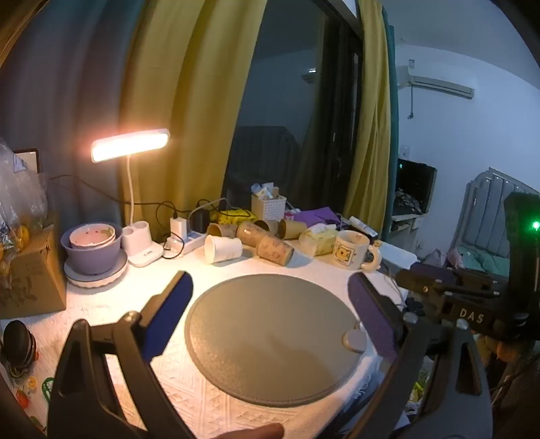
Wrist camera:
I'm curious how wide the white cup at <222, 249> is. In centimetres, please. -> approx. 6.2 cm
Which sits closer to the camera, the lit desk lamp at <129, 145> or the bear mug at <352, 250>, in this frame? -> the lit desk lamp
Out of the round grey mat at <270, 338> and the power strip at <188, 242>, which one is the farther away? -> the power strip
